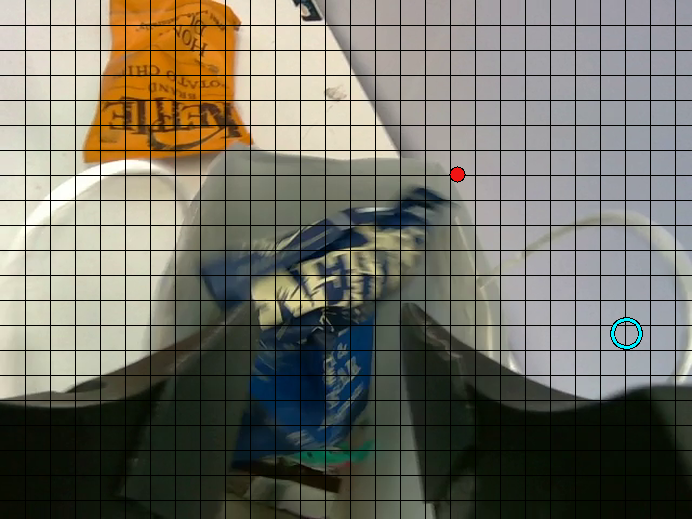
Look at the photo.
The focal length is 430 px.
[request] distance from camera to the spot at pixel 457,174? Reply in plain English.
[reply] The range from the camera to the spot at pixel 457,174 is 53.1 centimeters.
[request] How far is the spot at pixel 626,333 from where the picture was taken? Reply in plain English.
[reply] In camera coordinates, the spot at pixel 626,333 has a depth of 38.9 centimeters.
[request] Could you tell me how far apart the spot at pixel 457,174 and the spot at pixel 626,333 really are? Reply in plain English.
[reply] Measured point to point, the spot at pixel 457,174 and the spot at pixel 626,333 are 25.7 centimeters apart.
